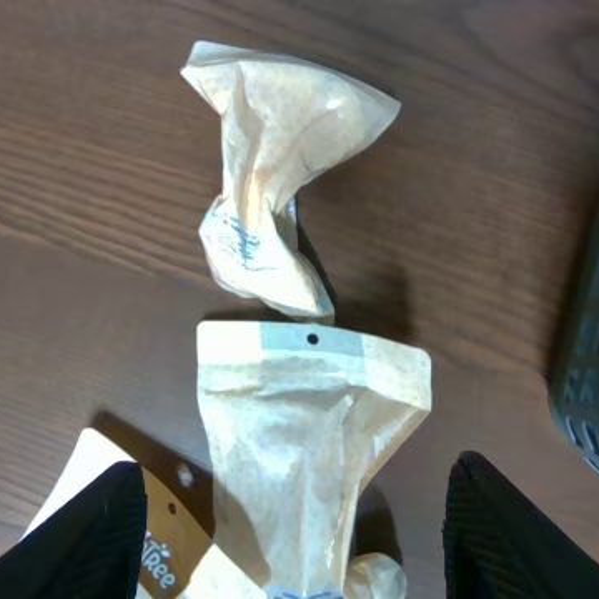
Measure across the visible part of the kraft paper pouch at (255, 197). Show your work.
Real span ≈ 15.7 cm
Edges: (227, 288), (299, 60)
Span in pixels = sqrt((299 - 227)^2 + (288 - 60)^2) = 239 px
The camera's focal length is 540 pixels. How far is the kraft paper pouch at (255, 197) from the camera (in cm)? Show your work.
Distance from the camera = focal length * real span / span in pixels = 540 * 15.7 / 239 = 35.5 cm
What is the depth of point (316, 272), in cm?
38.2
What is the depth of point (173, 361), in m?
0.377
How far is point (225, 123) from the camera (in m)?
0.330
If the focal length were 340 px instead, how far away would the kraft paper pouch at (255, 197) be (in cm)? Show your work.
Distance from the camera = focal length * real span / span in pixels = 340 * 15.7 / 239 = 22.3 cm
